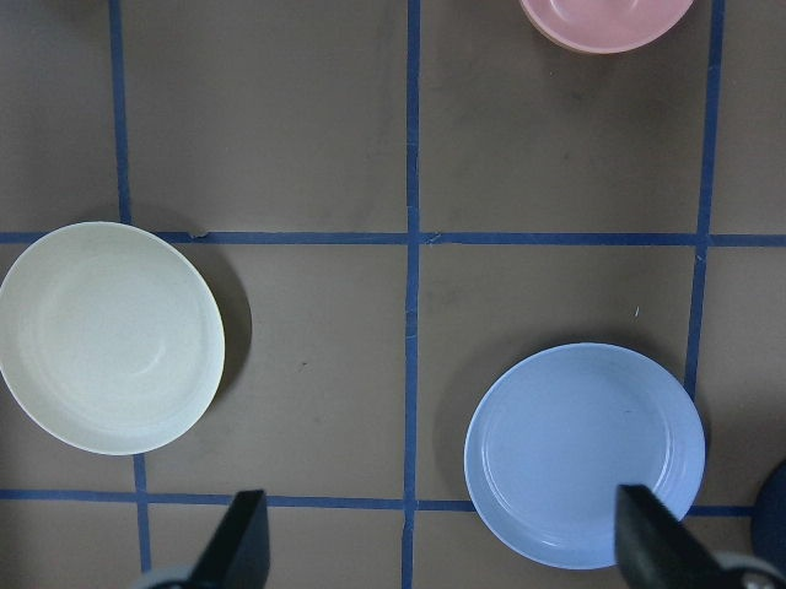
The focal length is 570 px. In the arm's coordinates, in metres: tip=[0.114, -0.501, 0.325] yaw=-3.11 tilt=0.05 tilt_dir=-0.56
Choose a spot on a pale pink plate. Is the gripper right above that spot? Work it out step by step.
Pale pink plate: at (582, 25)
Spot straight below the gripper: (427, 329)
Error right in the image ~ 0.127 m
Error up in the image ~ 0.240 m
Image right, in the arm's axes = (cos(yaw), sin(yaw)) = (cos(-3.11), sin(-3.11)) = (-1.000, -0.032)
Image up, in the arm's axes = (-sin(yaw), cos(yaw)) = (0.032, -1.000)
Move = error right * image right + error up * image up = 0.127 * (-1.000, -0.032) + 0.240 * (0.032, -1.000) = (-0.119, -0.244) m
Goal = tip + move = (0.114, -0.501) + (-0.119, -0.244) = (-0.005, -0.745) m
Length of the move = sqrt((-0.119)**2 + (-0.244)**2) = 0.271 m
Lined up (within 0.02 m)? 0.271 >= 0.02, so no
